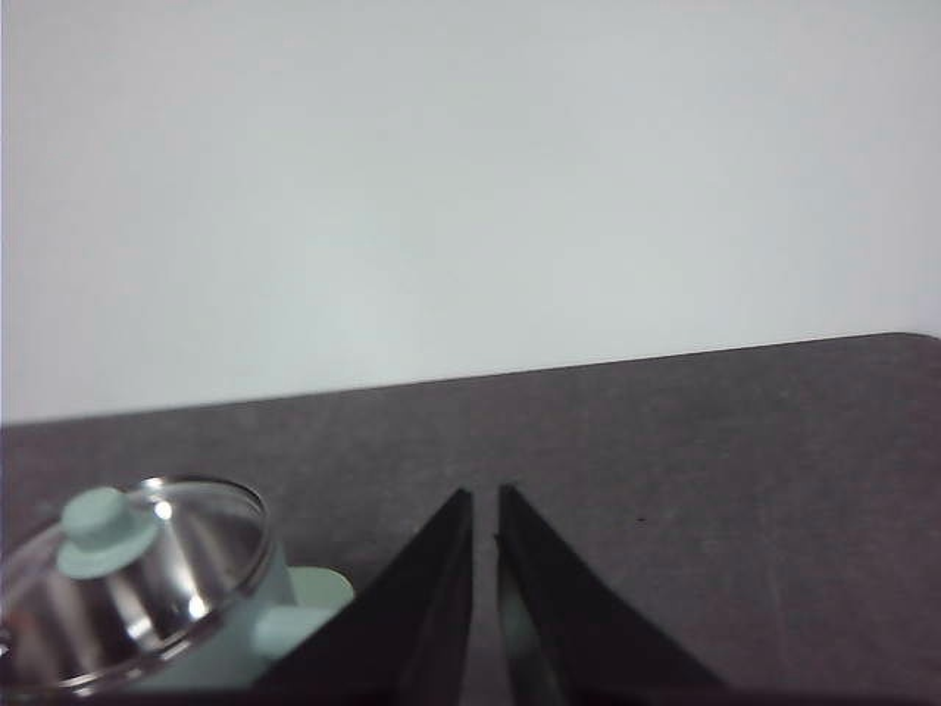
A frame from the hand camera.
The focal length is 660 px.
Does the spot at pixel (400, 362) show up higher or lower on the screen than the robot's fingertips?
higher
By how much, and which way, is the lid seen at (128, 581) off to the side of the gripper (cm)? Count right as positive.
-19.1
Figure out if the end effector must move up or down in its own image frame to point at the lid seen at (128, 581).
down
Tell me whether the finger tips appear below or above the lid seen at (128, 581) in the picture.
above
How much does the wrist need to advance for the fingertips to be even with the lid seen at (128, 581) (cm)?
18.7
